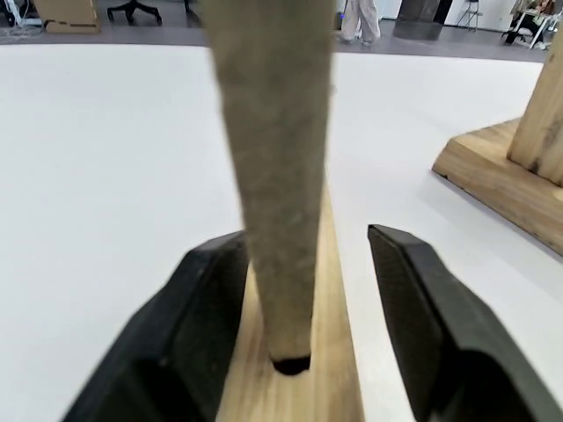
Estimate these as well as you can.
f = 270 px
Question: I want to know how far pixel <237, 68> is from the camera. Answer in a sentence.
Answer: The depth of pixel <237, 68> is 3.6 centimetres.

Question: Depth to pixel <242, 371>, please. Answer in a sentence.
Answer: From the lens, pixel <242, 371> is about 8.4 centimetres away.

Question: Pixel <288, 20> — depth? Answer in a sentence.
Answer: The camera sees pixel <288, 20> at a depth of 3.5 centimetres.

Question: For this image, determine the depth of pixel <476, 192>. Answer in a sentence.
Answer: From the lens, pixel <476, 192> is about 20.5 centimetres away.

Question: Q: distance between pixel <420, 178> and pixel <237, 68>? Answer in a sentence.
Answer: The Euclidean distance from pixel <420, 178> to pixel <237, 68> measures 21.8 centimetres.

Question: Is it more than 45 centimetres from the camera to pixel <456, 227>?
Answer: No.

